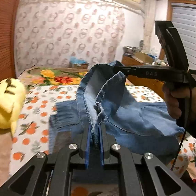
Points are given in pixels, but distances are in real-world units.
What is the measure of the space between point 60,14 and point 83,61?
1086 mm

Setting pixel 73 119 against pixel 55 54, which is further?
pixel 55 54

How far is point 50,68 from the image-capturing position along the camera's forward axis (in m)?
1.29

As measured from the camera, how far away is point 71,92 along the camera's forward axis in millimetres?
424

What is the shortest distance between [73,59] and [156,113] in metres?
1.94

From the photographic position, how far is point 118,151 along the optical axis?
6.8cm

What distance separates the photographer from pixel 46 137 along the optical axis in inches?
9.13

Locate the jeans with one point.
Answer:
(132,115)

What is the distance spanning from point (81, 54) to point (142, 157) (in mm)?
2194

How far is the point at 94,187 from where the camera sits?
153 mm

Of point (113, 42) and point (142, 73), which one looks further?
point (113, 42)

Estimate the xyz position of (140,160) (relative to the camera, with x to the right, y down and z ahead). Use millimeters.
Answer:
(30, 44, 62)

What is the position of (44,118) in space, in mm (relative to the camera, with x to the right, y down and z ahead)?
(-157, 59, 283)

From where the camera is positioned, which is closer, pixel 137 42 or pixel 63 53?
pixel 63 53

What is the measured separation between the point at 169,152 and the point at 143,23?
275.4 centimetres

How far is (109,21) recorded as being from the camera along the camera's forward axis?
5.773 ft

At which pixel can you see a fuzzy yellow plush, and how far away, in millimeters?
(5, 105), 389 millimeters

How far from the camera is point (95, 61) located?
2173 millimetres

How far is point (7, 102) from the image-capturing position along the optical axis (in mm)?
414
